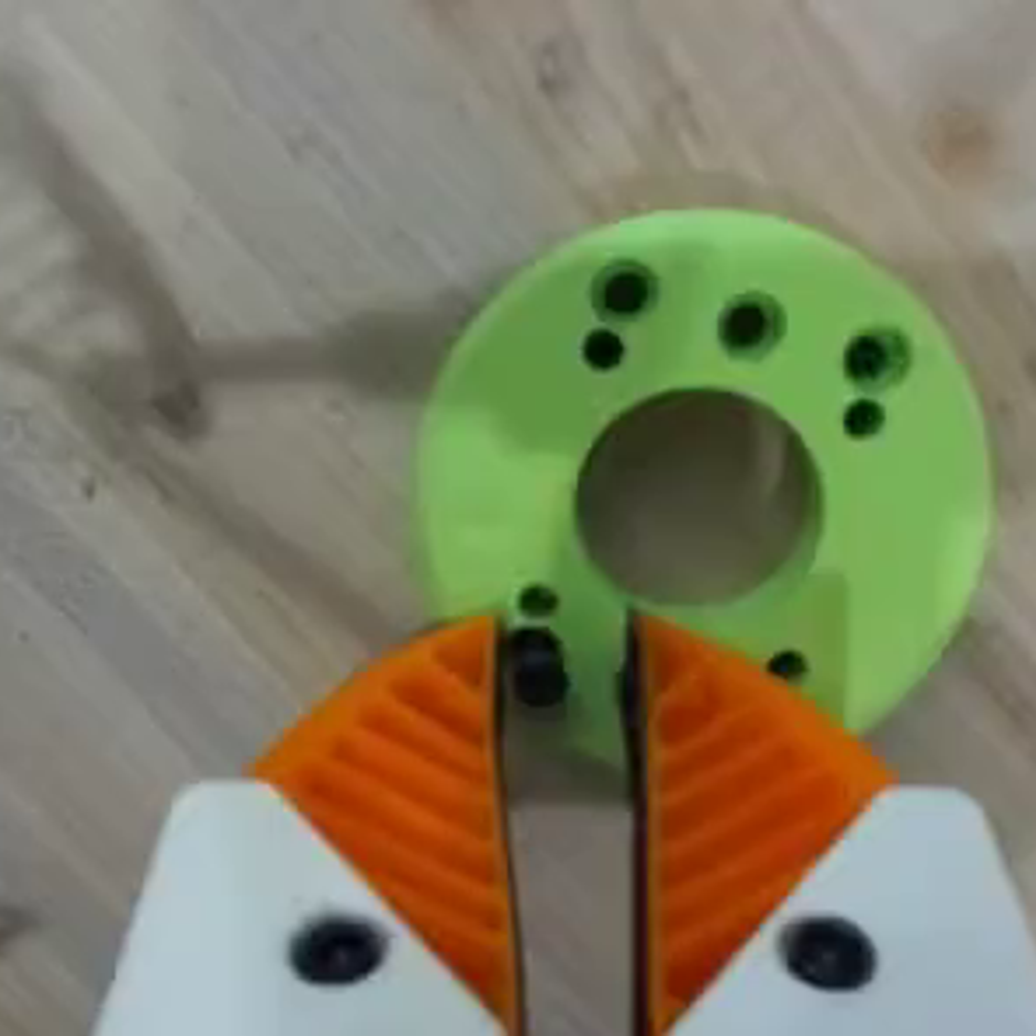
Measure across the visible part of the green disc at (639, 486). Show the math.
Actual size: about 8.5 cm
Opposite edges: (419, 515), (985, 442)
Size in pixels = sqrt((985 - 419)^2 + (515 - 442)^2) = 571 px
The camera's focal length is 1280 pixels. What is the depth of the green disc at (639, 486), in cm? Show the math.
Depth = focal length * actual size / size in pixels = 1280 * 8.5 / 571 = 19.1 cm
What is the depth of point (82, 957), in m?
0.240
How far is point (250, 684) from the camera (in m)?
0.226
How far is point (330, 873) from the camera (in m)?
0.146
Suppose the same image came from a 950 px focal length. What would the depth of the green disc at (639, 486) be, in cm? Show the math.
Depth = focal length * actual size / size in pixels = 950 * 8.5 / 571 = 14.1 cm
